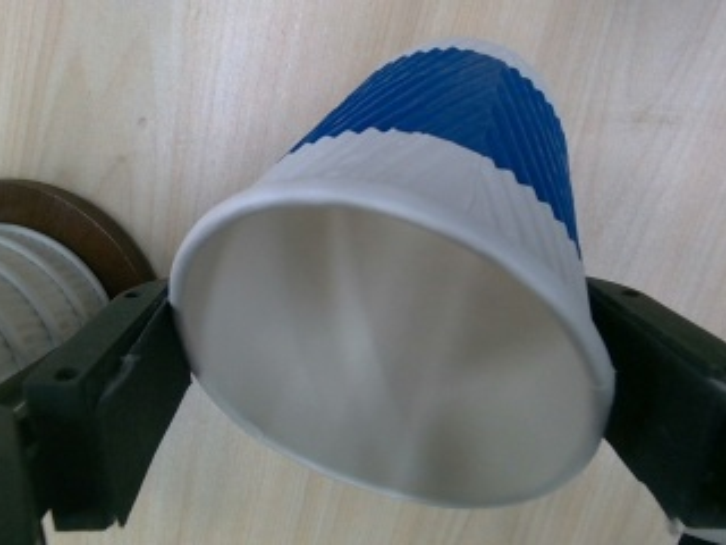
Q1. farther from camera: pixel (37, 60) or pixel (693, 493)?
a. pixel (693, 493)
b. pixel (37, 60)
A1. b.

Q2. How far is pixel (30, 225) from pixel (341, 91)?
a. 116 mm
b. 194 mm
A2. a.

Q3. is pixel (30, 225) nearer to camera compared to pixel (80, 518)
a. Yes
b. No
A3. b.

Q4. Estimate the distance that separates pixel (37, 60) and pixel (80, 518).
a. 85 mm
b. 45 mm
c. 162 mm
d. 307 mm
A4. c.

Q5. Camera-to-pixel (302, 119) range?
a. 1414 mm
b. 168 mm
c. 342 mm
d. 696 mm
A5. b.

